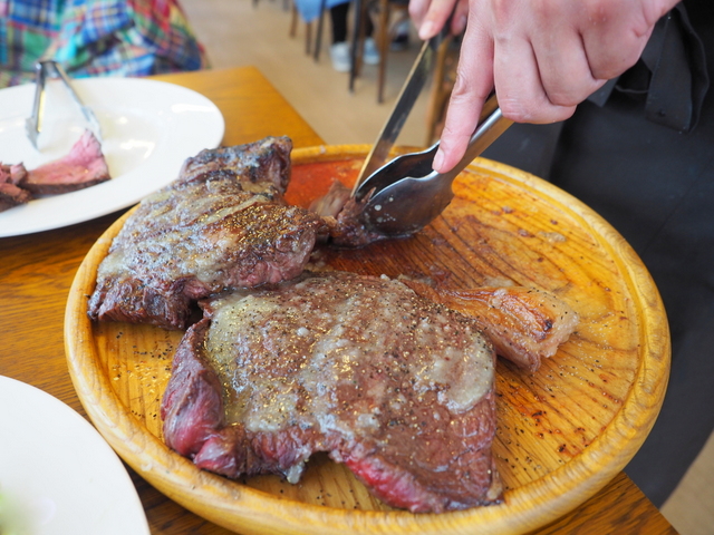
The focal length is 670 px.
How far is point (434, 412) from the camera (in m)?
0.350
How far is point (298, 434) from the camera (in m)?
0.340
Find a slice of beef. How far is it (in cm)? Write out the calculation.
Location: (339, 389)
Edges: (175, 362), (493, 416)
Size in the image = √((493 − 175)² + (416 − 362)²) = 323 px
Real size ≈ 17.0 cm
Distance = focal length × real size / size in the image = 670 × 17.0 / 323 = 35.3 cm
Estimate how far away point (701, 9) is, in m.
0.482
